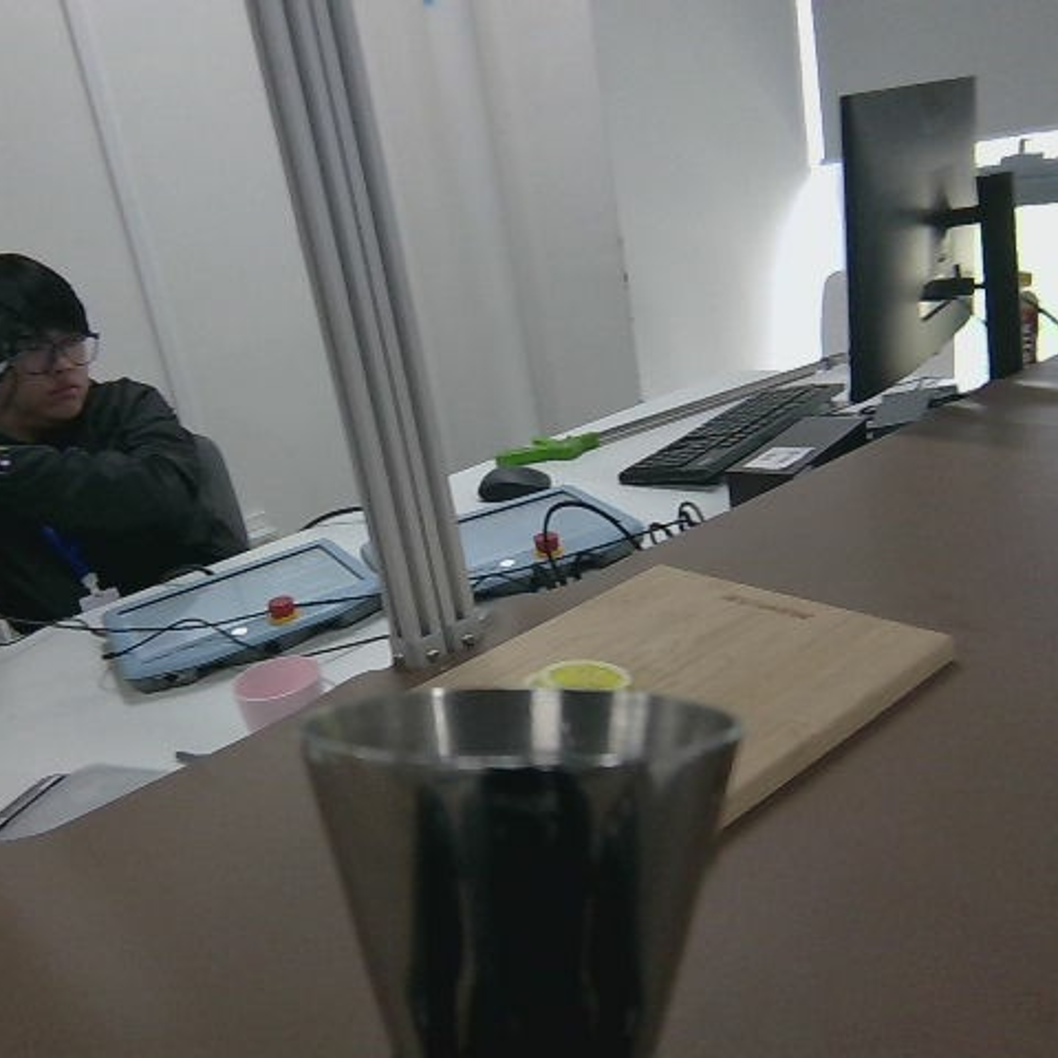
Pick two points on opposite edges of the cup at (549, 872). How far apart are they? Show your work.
Real size ~ 4.6 cm
Endpoints: (340, 872), (699, 872)
Size in pixels = 699 - 340 = 359 px
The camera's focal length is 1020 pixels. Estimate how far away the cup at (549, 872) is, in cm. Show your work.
Depth = focal length * real size / size in pixels = 1020 * 4.6 / 359 = 13.1 cm
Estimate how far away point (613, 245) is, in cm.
260.0
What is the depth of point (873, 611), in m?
0.720
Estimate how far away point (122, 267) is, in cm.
259.2
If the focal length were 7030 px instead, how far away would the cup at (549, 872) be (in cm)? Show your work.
Depth = focal length * real size / size in pixels = 7030 * 4.6 / 359 = 90.1 cm
